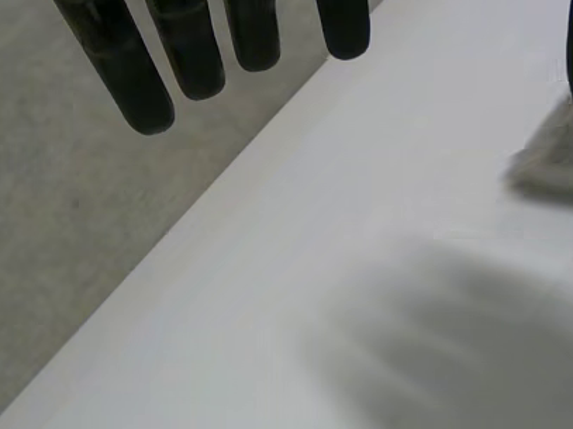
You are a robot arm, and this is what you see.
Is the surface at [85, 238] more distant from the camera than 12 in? Yes.
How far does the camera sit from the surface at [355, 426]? 9.2 in.
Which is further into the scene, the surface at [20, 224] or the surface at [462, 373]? The surface at [20, 224].
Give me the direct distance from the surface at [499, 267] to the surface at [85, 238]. 21.4 in.
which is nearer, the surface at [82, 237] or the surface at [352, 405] The surface at [352, 405].
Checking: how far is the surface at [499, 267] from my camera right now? 9.3 in.
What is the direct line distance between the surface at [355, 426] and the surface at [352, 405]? 0.5 in.
